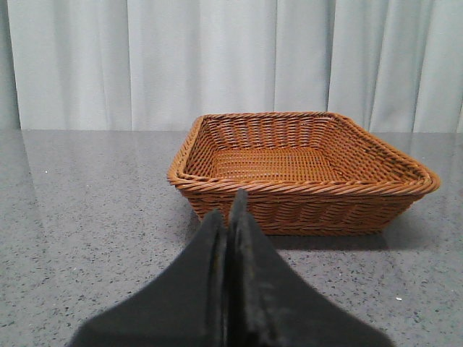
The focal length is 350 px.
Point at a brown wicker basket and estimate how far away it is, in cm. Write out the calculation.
Location: (304, 191)
Endpoints: (167, 173), (435, 173)
Apparent span = 435 - 167 = 268 px
True span: about 24.1 cm
Distance from the camera = focal length * true span / apparent span = 350 * 24.1 / 268 = 31.5 cm
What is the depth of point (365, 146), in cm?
44.5
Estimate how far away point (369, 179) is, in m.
0.406
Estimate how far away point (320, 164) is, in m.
0.523
